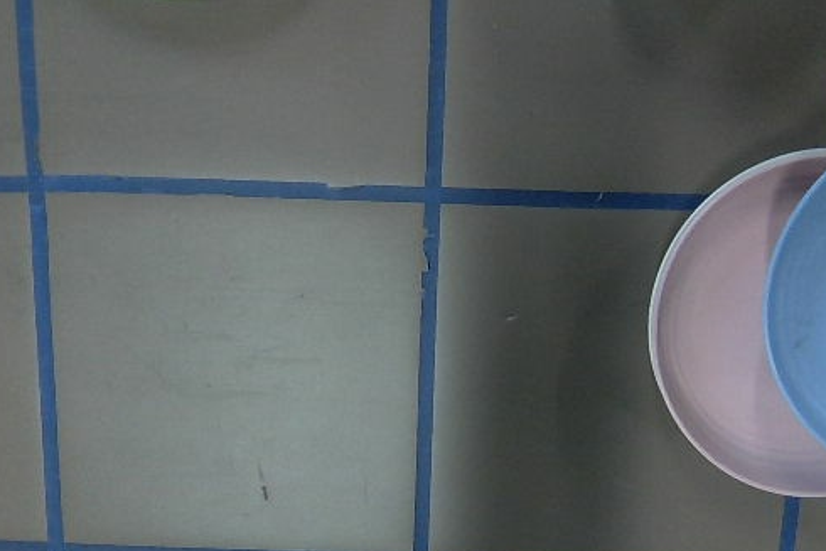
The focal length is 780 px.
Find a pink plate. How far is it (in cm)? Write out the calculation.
Position in the image: (725, 398)
Edges: (739, 175), (770, 490)
Size in pixels = sqrt((770 - 739)^2 + (490 - 175)^2) = 317 px
True size ≈ 19.3 cm
Distance = focal length * true size / size in pixels = 780 * 19.3 / 317 = 47.5 cm
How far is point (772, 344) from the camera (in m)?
0.455
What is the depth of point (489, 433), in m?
0.507
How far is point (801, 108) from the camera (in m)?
0.466
